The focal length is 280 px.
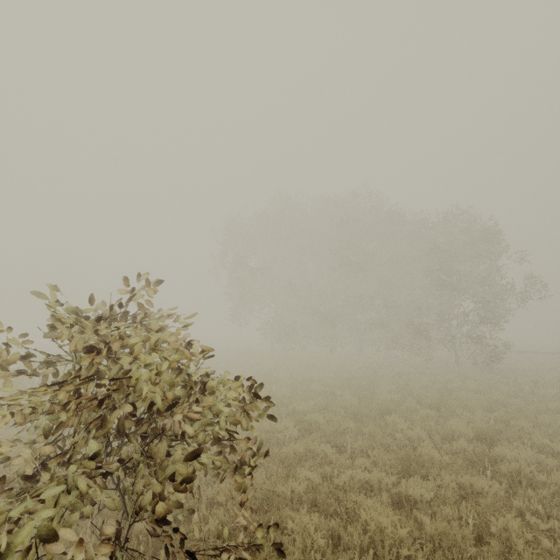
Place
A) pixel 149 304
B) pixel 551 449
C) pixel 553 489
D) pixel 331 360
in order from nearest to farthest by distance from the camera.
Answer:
pixel 149 304 < pixel 553 489 < pixel 551 449 < pixel 331 360

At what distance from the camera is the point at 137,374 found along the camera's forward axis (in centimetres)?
267

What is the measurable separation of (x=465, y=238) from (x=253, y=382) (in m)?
21.2

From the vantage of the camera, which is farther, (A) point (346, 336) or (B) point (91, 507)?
(A) point (346, 336)

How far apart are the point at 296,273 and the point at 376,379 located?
18.8m

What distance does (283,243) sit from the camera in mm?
30406

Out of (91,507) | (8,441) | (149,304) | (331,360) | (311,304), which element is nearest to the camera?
(8,441)

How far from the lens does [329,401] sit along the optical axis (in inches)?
432

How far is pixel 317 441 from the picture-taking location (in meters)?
6.89

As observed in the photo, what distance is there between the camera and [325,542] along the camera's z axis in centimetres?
431

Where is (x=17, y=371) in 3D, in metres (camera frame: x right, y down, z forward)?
(-3.07, 1.07, 3.29)

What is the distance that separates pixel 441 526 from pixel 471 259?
2057 centimetres

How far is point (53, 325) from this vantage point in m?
2.72

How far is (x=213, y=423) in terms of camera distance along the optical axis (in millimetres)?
3227

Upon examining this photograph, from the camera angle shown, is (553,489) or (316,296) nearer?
(553,489)

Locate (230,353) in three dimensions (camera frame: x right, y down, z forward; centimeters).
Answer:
(-547, 808, 3098)

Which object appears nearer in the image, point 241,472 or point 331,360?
point 241,472

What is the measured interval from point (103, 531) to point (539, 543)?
637cm

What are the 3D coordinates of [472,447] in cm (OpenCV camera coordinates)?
(472, 412, 689)

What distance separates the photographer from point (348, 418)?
31.4 feet

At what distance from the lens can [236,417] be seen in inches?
138
